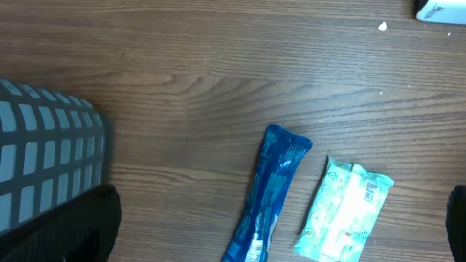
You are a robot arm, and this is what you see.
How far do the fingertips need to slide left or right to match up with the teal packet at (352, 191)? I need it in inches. right: 3.5 in
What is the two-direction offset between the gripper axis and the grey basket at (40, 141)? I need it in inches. left: 7.7 in and down: 2.9 in
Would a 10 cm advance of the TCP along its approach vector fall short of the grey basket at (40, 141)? yes
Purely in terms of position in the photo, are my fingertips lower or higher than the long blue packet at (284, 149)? lower
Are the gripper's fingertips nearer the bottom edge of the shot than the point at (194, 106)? yes
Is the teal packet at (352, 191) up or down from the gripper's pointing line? down
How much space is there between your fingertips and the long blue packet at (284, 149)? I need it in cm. 28.4 cm
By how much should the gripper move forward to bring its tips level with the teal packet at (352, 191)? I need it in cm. 21.2 cm
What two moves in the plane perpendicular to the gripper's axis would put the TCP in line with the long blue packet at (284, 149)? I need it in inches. right: 0.3 in and down: 6.1 in
